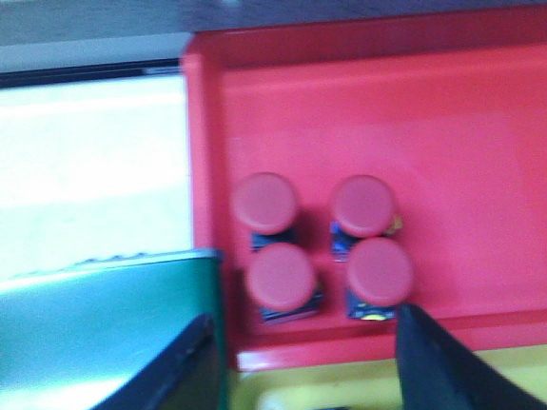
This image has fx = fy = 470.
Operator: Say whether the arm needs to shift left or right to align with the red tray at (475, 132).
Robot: Right
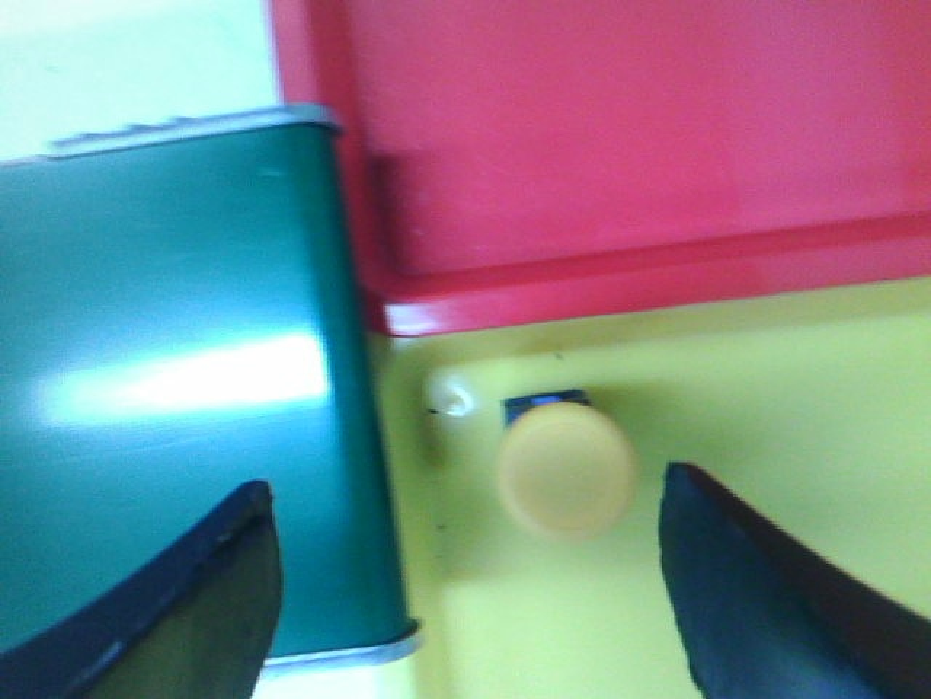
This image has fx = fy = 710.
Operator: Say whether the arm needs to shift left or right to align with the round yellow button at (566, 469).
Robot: Right
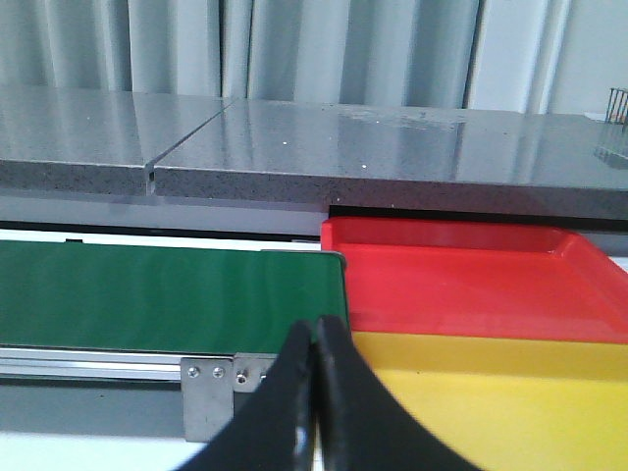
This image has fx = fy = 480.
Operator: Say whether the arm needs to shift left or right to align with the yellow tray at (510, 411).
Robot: Right
